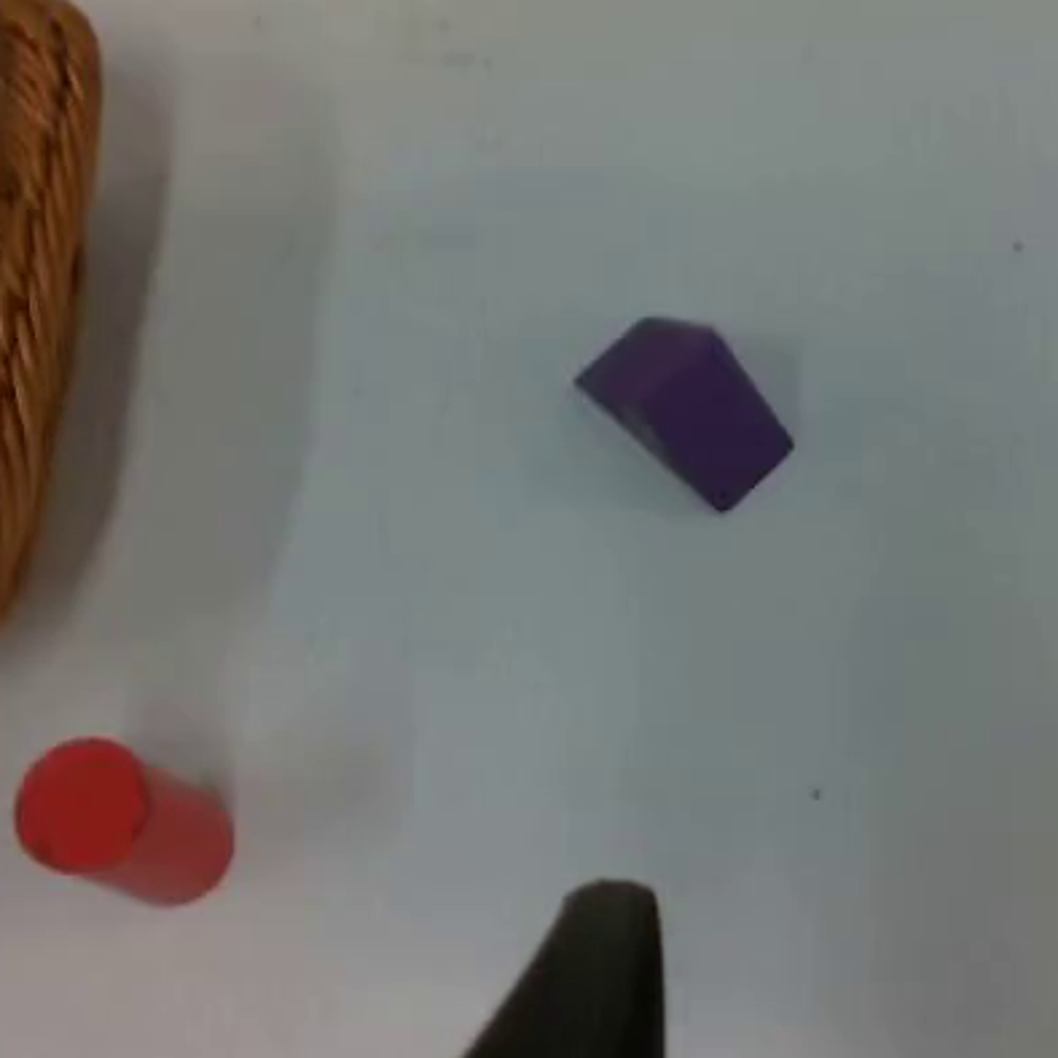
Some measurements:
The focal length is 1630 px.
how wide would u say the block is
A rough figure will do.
Approximately 3 centimetres.
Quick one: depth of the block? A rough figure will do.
Estimated at 41 centimetres.
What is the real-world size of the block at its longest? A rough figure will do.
I'd say 6 centimetres.
